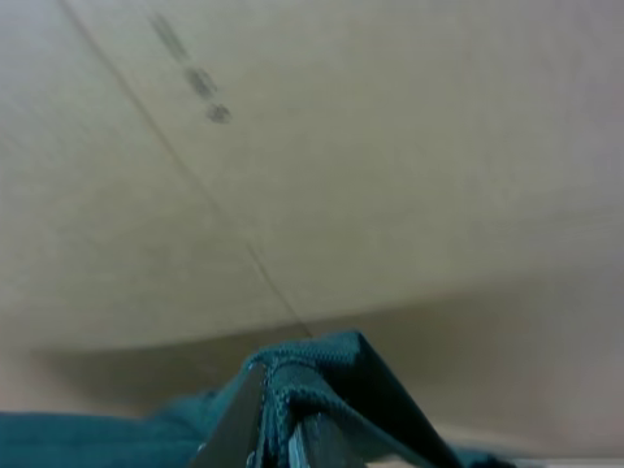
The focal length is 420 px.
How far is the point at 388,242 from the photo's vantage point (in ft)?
1.120

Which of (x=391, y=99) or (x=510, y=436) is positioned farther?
(x=510, y=436)

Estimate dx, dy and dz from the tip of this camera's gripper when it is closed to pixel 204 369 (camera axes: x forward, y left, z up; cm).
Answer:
(39.5, 11.9, -12.6)

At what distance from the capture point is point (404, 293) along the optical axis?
1.243 ft

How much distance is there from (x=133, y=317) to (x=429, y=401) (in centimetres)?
34.4

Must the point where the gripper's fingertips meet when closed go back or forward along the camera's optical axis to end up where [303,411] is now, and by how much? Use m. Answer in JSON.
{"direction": "back", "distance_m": 0.026}

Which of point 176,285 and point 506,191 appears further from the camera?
point 176,285

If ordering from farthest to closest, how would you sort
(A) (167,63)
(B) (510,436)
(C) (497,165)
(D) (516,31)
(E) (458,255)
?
(B) (510,436) > (E) (458,255) > (C) (497,165) > (A) (167,63) > (D) (516,31)

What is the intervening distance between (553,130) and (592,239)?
0.332 feet

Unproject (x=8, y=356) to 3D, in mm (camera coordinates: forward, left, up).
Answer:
(523, 403, -164)

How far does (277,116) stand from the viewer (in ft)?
0.914

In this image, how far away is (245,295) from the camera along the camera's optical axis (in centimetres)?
40.0

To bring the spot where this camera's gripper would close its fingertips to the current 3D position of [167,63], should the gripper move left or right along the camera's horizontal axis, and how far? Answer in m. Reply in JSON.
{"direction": "left", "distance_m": 0.084}

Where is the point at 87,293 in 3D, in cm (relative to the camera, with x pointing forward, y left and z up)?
(41.4, 23.0, -6.1)

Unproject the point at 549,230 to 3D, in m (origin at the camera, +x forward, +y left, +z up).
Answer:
(0.320, -0.171, 0.002)

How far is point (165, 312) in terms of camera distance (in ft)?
1.394

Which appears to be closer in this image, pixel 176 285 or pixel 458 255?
pixel 458 255

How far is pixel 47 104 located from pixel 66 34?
0.056 m

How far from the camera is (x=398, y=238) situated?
33.8cm

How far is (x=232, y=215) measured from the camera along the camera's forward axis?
335 millimetres

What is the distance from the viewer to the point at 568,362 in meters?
0.419

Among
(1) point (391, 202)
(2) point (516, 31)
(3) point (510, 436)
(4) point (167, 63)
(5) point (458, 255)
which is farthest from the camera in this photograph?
(3) point (510, 436)

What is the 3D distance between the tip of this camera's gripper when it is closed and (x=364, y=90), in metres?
0.212

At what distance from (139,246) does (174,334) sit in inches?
5.16

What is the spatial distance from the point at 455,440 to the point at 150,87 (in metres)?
0.530

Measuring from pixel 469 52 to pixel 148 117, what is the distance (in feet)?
0.680

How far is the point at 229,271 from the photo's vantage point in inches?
14.87
